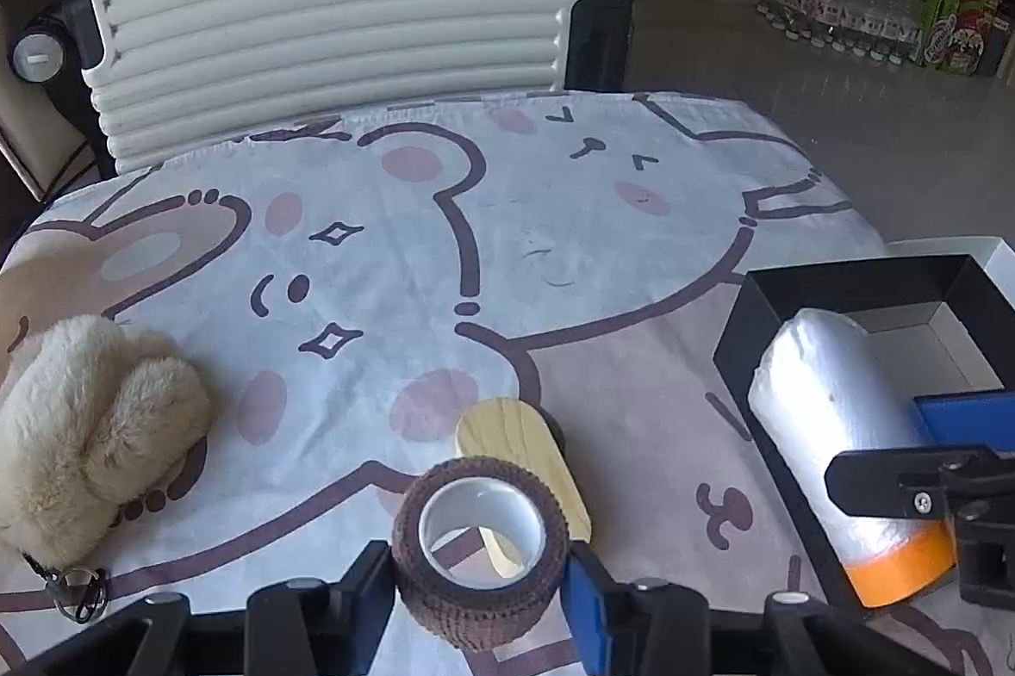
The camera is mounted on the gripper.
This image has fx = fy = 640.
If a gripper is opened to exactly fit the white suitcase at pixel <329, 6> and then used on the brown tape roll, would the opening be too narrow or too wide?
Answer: Too wide
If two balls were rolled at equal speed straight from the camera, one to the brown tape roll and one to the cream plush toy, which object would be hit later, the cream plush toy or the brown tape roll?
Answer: The cream plush toy
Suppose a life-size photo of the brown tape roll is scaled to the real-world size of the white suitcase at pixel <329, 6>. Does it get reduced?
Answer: No
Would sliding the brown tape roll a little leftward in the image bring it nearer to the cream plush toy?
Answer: Yes
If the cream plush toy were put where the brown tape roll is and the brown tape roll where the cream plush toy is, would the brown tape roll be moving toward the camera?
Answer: No
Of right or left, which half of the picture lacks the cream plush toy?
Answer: Right
